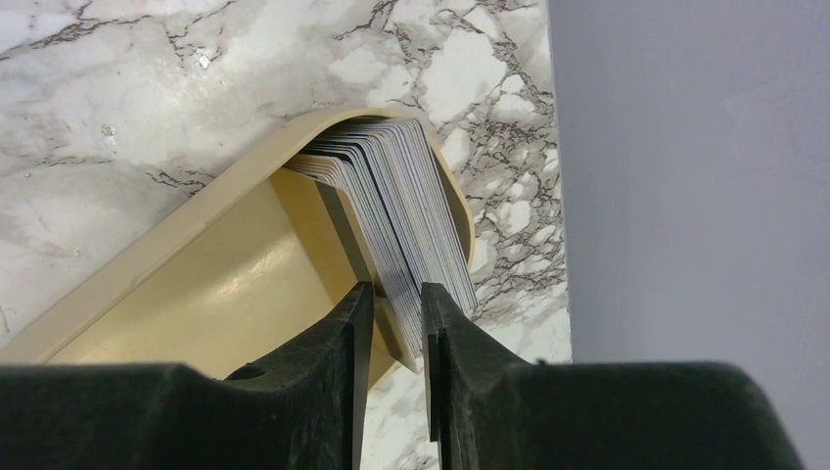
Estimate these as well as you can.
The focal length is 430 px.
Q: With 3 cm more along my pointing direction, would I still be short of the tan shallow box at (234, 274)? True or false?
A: false
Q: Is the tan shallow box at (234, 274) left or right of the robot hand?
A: Confirmed: left.
